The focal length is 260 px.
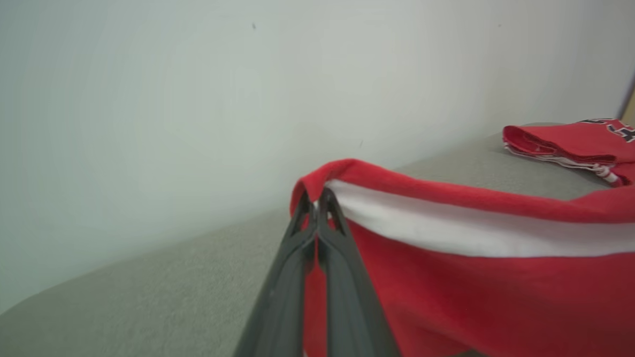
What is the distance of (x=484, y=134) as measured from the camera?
0.71 meters

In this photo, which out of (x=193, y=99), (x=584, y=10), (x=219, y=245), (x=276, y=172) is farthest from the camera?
(x=584, y=10)

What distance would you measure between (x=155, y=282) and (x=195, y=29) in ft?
1.10

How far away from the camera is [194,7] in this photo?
34.6 cm

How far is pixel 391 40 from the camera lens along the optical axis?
0.49 meters

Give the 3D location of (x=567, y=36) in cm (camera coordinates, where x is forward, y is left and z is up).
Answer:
(69.8, -70.8, 40.1)

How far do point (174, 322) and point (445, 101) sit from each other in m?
0.65

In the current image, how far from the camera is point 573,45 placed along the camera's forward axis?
2.376 ft

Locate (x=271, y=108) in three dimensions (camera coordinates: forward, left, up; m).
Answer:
(0.446, 0.081, 0.122)

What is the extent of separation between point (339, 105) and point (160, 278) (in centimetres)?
39.5

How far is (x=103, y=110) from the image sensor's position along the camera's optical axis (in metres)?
0.35

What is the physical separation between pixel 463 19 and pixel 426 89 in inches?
6.46

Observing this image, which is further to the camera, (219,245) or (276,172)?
(276,172)

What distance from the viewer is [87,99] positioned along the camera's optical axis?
1.100ft

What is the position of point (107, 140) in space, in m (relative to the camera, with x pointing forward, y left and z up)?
(0.364, 0.308, 0.056)

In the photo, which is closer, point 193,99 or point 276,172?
point 193,99

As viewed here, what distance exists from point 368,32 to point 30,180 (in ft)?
1.91

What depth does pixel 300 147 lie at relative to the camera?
0.50m

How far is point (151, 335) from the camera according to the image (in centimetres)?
21.7

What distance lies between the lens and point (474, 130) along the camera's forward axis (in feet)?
2.25

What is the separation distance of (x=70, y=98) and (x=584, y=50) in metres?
1.26

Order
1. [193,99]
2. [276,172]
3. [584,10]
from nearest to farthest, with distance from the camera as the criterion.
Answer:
[193,99] → [276,172] → [584,10]

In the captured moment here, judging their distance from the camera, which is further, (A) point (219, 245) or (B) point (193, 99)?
(B) point (193, 99)
